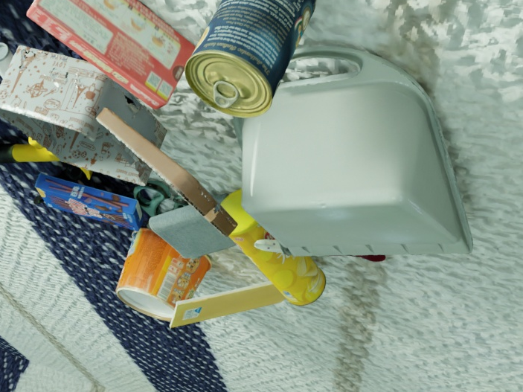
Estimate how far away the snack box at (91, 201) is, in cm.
104.9
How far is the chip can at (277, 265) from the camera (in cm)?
95.8
